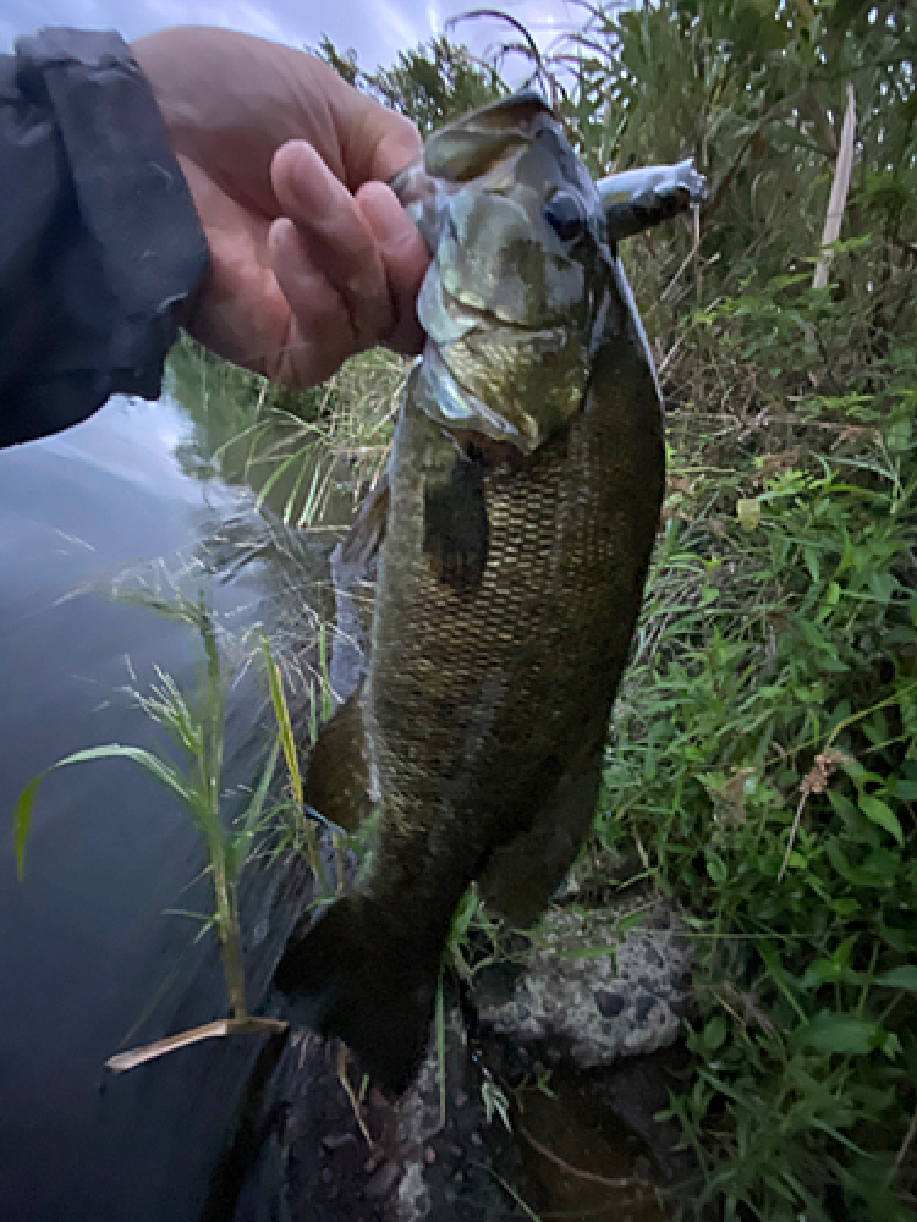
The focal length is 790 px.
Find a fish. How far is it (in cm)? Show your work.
Location: (487, 570)
Endpoints: (392, 1091), (553, 116)
Span in the image = √((553 - 392)² + (1091 - 116)²) = 988 px
Physical span ≈ 35.0 cm
Distance from the camera = focal length × physical span / span in the image = 790 × 35.0 / 988 = 28.0 cm
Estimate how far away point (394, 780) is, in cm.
31.7
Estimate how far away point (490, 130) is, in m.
0.25
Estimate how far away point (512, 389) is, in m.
0.26
